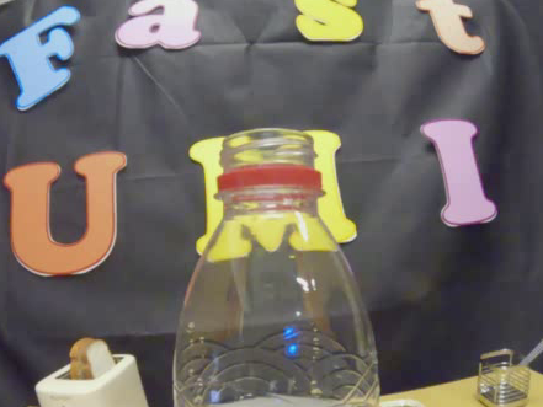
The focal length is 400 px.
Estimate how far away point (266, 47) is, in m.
0.877
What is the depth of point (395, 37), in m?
0.898
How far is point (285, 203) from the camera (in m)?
0.105
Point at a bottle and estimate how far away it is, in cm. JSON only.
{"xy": [277, 357], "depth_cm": 9.3}
